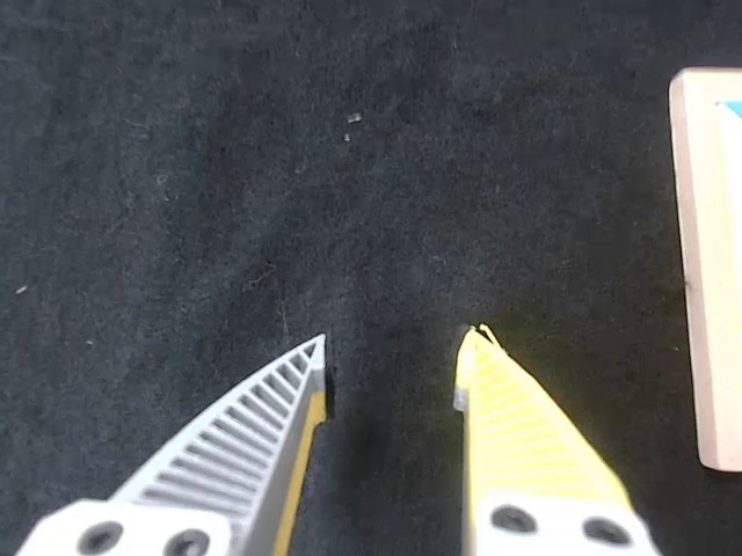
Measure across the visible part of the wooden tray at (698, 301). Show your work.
Actual size ≈ 12.1 cm
Opposite edges: (705, 68), (705, 466)
Size in the image = 466 - 68 = 398 px
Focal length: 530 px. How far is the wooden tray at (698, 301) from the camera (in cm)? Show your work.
Distance from the camera = focal length · actual size / size in the image = 530 · 12.1 / 398 = 16.1 cm
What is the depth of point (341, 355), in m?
0.151
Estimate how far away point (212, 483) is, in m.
0.083
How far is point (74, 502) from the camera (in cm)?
14.5
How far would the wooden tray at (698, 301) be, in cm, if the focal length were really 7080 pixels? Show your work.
Distance from the camera = focal length · actual size / size in the image = 7080 · 12.1 / 398 = 215.2 cm
